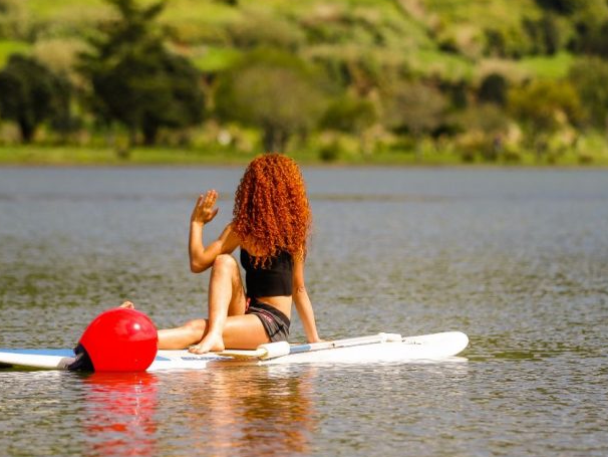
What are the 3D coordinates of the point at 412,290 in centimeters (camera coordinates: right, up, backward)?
(180, -103, -2599)

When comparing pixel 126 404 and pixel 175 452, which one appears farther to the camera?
pixel 126 404

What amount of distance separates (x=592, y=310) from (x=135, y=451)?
41.0 feet

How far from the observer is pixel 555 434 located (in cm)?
1271

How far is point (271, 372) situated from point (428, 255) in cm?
1876

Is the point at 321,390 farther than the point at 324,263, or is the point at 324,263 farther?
the point at 324,263

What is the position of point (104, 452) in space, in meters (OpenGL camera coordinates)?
(-1.49, -1.67, -11.76)

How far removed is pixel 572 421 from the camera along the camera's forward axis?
13.3 m

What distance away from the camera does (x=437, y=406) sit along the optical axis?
46.2 ft

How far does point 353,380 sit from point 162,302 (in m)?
8.47

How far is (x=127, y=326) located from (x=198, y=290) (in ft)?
33.8

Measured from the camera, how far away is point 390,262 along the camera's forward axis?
3238cm

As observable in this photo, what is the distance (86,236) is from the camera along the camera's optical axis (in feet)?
135

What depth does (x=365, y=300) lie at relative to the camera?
24.2 m

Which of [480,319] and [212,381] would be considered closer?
[212,381]

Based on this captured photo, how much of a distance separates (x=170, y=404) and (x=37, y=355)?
2.66 meters

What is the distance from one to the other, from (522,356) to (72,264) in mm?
15147

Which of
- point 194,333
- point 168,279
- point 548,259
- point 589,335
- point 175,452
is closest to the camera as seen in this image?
point 175,452

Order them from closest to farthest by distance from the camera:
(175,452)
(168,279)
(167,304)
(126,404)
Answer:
(175,452)
(126,404)
(167,304)
(168,279)

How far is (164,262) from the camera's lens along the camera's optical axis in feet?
106

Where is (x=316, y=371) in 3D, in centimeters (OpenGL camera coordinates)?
(13, -148, -1635)

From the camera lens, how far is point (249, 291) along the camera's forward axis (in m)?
17.0

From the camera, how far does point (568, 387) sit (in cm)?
1537
